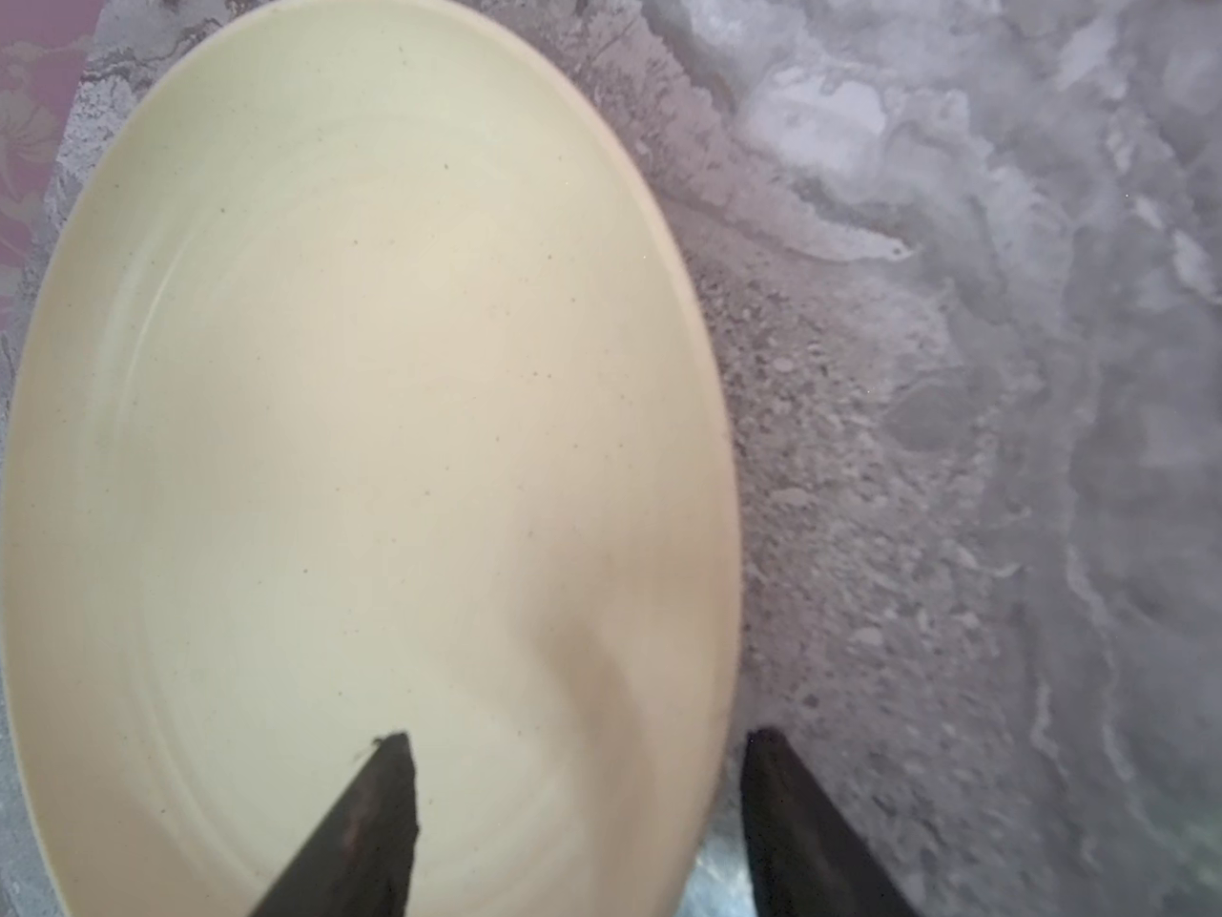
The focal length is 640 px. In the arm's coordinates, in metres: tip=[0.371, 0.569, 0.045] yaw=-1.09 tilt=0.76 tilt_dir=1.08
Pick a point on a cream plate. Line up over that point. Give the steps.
Cream plate: pixel (371, 493)
Spot straight below the gripper: (610, 745)
Gap right in the picture ~ -0.062 m
Gap up in the picture ~ 0.038 m
Picture right, in the arm's axes = (cos(yaw), sin(yaw)) = (cos(-1.09), sin(-1.09)) = (0.462, -0.887)
Picture up, in the arm's axes = (-sin(yaw), cos(yaw)) = (0.887, 0.462)
Move = gap right * picture right + gap up * picture up = -0.062 * (0.462, -0.887) + 0.038 * (0.887, 0.462) = (0.005, 0.073) m
Target = tip + move = (0.371, 0.569) + (0.005, 0.073) = (0.376, 0.642) m
Length of the move = sqrt(0.005**2 + 0.073**2) = 0.073 m
Lined up already (within 0.02 m)? 0.073 >= 0.02, so no
